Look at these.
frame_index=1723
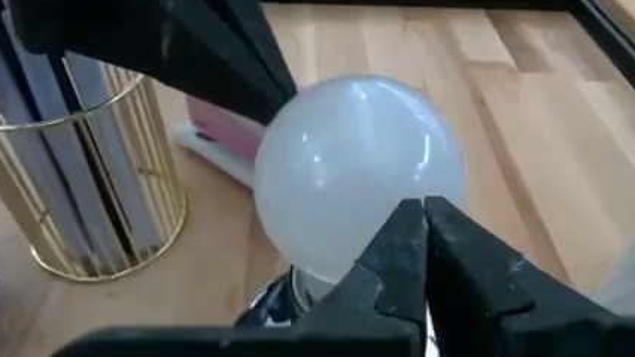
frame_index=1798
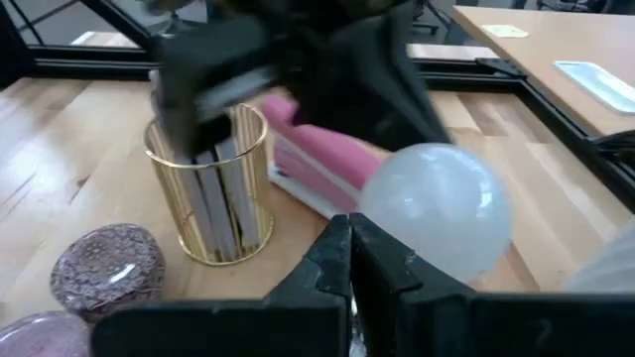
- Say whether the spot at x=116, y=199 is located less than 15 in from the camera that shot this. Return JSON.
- {"result": true}
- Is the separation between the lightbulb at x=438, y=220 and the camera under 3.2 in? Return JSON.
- {"result": false}
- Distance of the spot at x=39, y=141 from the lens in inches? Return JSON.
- {"result_in": 13.5}
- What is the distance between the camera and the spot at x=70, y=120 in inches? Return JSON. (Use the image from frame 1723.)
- {"result_in": 7.5}
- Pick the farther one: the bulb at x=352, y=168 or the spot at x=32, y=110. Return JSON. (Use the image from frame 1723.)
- {"result": "spot at x=32, y=110"}
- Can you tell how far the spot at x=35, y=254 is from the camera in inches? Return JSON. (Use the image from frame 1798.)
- {"result_in": 9.6}
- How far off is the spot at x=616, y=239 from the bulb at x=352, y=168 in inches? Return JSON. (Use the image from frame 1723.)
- {"result_in": 9.1}
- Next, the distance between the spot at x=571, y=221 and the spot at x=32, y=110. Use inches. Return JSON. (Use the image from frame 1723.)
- {"result_in": 11.4}
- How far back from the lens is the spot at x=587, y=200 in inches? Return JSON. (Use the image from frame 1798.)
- {"result_in": 12.4}
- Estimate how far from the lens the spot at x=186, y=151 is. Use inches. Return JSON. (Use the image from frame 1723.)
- {"result_in": 12.5}
